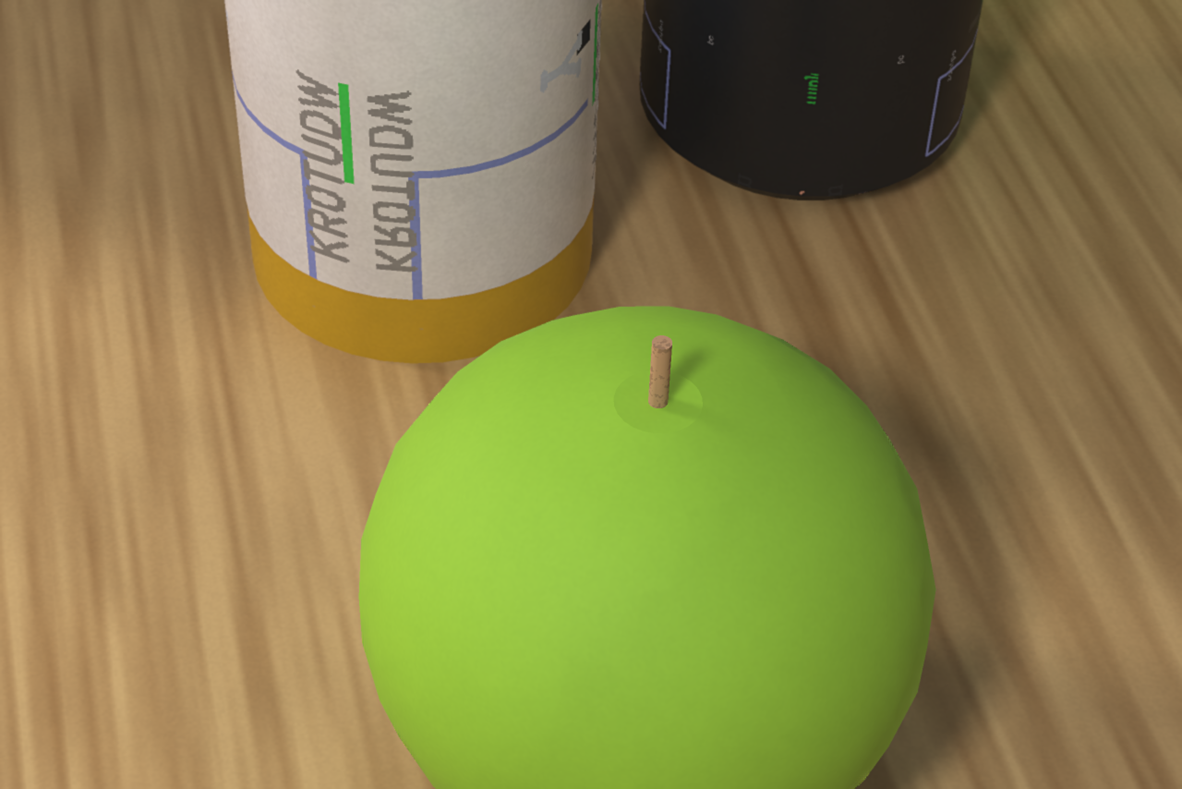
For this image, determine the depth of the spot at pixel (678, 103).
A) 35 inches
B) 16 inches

B)

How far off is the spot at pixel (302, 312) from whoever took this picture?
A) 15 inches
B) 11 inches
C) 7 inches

A)

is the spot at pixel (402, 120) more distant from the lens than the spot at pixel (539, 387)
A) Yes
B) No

A)

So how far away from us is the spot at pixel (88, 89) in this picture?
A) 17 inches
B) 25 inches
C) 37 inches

A)

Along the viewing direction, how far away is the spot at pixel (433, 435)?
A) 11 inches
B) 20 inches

A)

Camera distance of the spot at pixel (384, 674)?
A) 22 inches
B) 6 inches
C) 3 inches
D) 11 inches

D)

